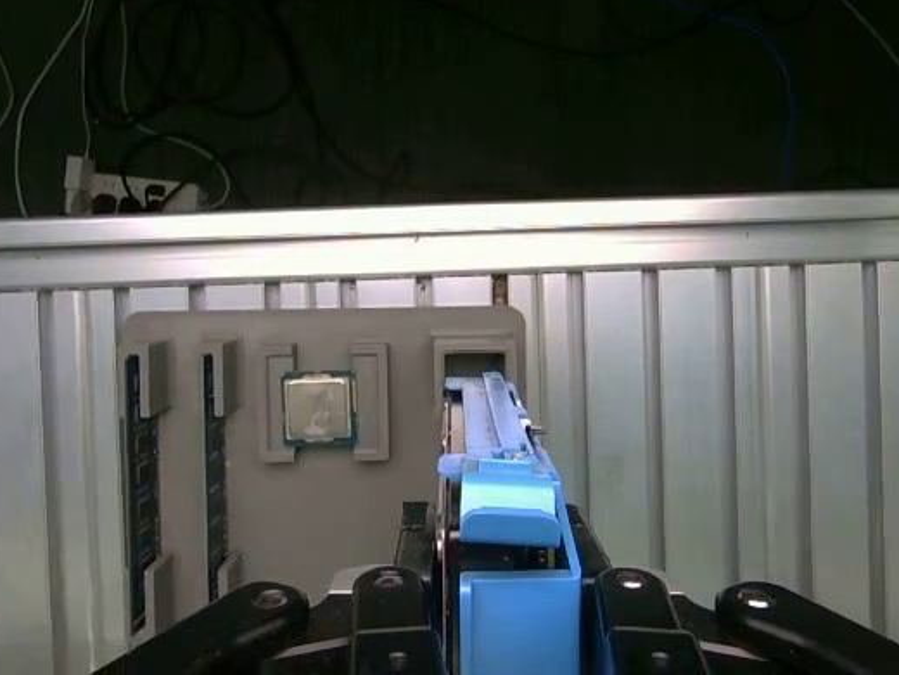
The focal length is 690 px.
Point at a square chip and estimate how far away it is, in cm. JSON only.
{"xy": [322, 411], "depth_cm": 34.1}
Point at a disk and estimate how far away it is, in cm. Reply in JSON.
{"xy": [505, 530], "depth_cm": 12.5}
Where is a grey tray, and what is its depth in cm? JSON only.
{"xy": [322, 520], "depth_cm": 35.5}
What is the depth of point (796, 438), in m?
0.37
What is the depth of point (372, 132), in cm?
119.1
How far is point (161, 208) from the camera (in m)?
1.17
